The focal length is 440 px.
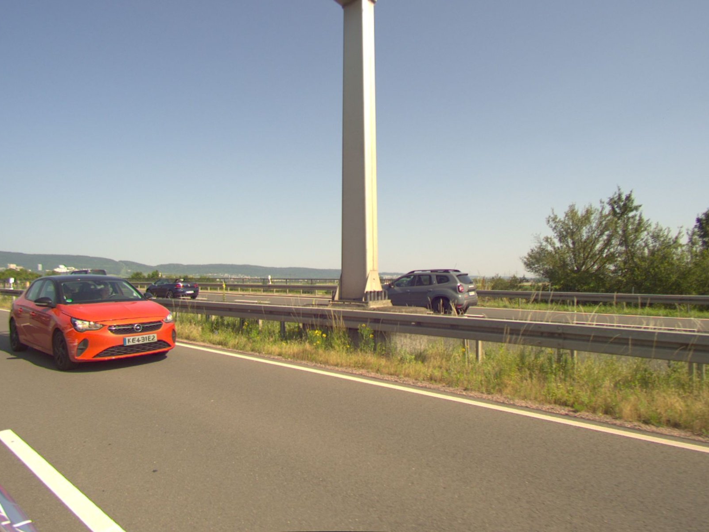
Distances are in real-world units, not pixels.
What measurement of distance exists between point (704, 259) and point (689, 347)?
2009 centimetres

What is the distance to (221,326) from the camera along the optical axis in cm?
994

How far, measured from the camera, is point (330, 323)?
25.6ft

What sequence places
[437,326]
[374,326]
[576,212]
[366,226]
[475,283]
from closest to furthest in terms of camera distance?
[437,326] → [374,326] → [366,226] → [475,283] → [576,212]

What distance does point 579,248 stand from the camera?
24100 mm

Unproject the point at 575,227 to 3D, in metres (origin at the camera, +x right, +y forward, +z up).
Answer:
(11.56, 23.67, 1.98)

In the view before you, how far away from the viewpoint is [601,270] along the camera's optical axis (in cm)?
2172

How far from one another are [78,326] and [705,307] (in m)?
21.7

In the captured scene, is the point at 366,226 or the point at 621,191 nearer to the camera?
the point at 366,226

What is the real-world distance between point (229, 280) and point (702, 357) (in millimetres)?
33318

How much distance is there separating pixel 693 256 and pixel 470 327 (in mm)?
17908

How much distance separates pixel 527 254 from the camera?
25678 mm

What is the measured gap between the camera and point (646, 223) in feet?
66.7

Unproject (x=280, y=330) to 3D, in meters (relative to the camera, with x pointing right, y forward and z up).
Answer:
(-1.81, 10.73, -1.51)

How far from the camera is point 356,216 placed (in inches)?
316

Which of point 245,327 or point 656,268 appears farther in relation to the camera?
point 656,268

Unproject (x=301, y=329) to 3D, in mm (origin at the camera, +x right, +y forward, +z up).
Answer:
(-1220, 10143, -1413)

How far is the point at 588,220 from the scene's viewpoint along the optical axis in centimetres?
2282

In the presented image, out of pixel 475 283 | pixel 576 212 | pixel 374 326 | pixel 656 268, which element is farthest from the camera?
pixel 576 212

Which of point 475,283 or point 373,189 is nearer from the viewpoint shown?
point 373,189

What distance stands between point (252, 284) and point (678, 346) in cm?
3057

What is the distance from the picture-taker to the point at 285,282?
102 ft

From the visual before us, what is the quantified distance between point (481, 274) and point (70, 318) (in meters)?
11.8
